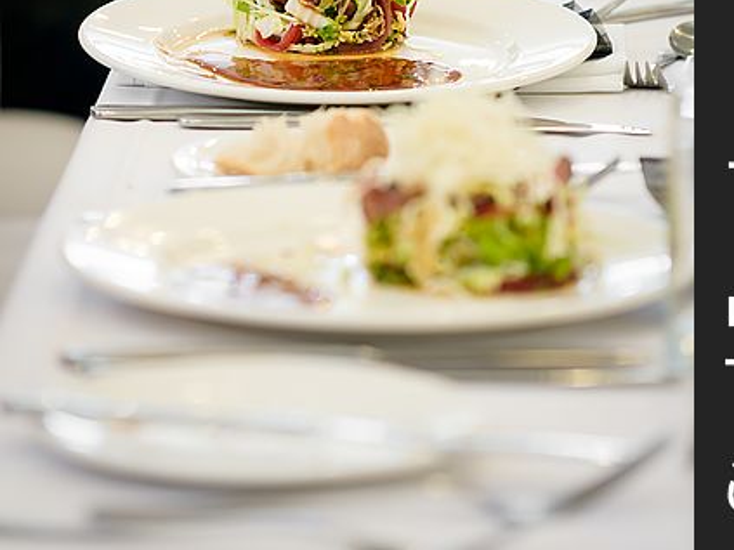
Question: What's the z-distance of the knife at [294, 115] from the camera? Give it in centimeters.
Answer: 160 centimeters

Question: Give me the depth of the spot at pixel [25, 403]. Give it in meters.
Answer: 1.21 meters

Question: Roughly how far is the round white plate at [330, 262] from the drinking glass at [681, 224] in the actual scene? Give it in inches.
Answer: 6 inches

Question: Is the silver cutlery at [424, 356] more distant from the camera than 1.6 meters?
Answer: no

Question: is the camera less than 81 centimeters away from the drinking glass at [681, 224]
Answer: no

